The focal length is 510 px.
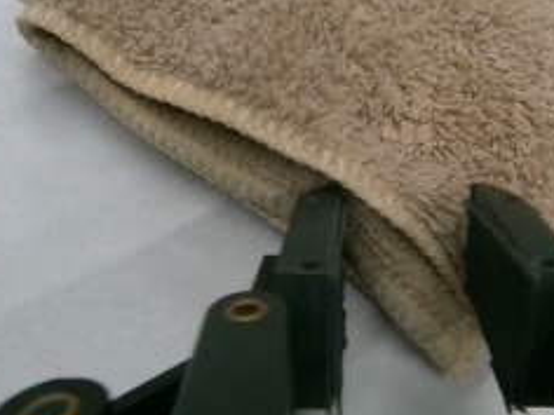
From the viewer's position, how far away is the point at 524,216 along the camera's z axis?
3.05 inches

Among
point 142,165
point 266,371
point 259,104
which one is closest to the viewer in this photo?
point 266,371

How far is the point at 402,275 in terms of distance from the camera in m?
0.089

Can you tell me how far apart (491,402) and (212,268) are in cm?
6.6

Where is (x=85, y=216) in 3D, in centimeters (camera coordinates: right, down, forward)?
(-3.9, 0.2, 11.2)

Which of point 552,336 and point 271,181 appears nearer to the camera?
point 552,336

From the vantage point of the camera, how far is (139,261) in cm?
10.9

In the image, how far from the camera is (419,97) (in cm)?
9.9

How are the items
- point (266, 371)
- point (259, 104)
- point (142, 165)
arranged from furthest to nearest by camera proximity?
point (142, 165), point (259, 104), point (266, 371)

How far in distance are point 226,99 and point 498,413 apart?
0.085 metres

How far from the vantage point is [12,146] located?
0.116 meters

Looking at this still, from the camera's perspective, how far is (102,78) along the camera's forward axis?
0.097 metres

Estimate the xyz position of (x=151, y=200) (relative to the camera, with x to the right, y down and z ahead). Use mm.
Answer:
(-26, -2, 114)

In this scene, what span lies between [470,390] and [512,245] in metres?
0.048

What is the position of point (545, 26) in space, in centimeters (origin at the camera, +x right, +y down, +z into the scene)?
(7.2, -4.9, 12.7)

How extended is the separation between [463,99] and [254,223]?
0.169ft

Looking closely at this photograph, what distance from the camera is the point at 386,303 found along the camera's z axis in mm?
89

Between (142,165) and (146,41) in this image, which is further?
(142,165)

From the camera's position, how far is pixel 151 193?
0.115 m

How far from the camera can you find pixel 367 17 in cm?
11.5

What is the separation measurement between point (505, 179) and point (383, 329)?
0.041 m

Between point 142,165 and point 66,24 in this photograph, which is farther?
point 142,165
